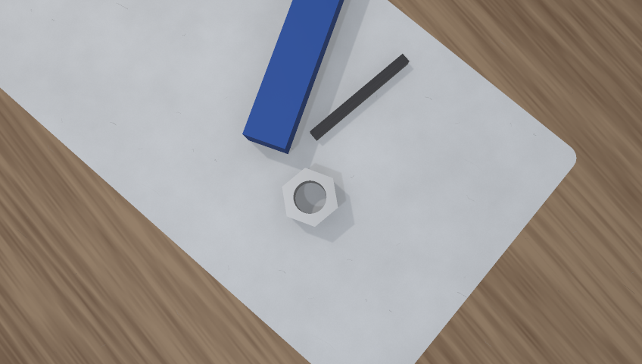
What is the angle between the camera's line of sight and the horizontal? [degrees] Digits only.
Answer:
85
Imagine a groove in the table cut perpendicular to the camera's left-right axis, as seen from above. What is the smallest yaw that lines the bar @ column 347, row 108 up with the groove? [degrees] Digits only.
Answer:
54
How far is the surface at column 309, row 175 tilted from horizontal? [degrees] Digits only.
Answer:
0
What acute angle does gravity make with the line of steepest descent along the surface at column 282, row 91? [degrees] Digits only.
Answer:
90
